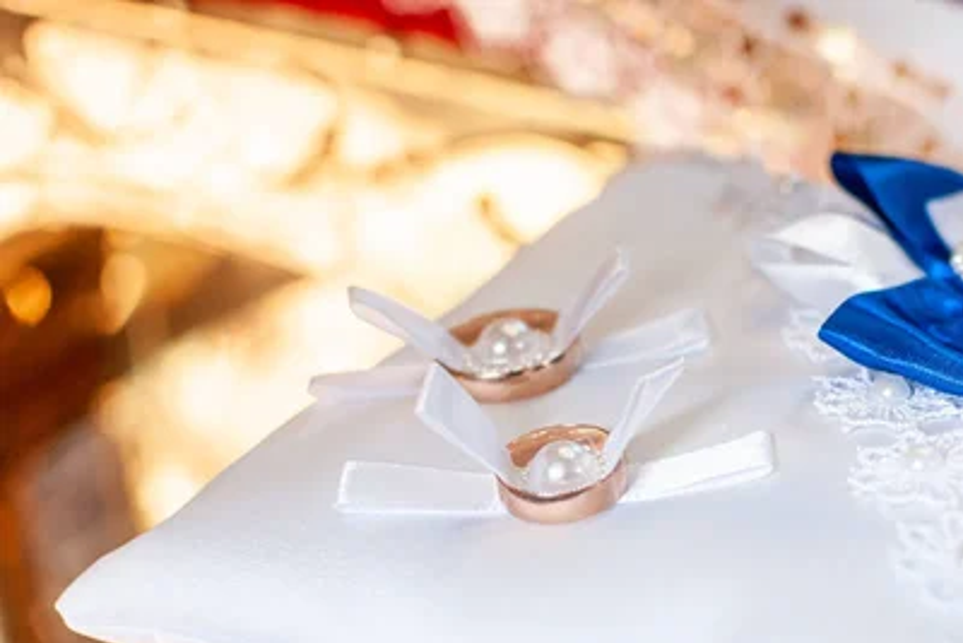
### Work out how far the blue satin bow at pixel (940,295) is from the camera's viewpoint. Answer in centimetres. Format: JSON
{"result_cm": 42.0}

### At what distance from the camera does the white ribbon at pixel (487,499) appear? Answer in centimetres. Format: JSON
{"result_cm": 38.5}

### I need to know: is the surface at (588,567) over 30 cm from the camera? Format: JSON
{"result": true}

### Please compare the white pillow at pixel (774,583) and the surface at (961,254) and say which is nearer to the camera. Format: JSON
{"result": "white pillow at pixel (774,583)"}

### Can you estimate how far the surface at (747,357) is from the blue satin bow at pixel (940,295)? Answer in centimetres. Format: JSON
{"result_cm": 3.6}

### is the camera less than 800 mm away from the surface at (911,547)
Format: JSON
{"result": true}

